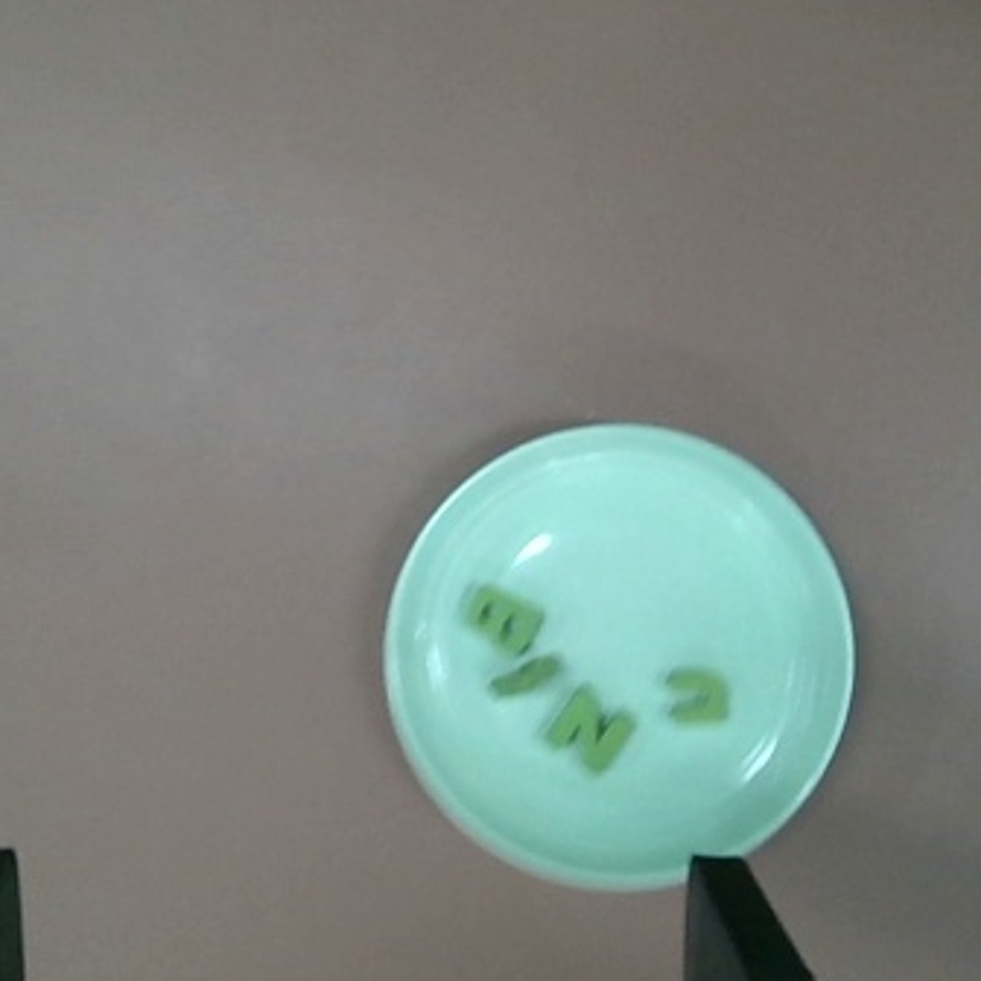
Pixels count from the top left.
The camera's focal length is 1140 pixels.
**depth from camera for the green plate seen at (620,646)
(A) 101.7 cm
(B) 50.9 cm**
B

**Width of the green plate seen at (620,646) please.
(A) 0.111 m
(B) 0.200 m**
B

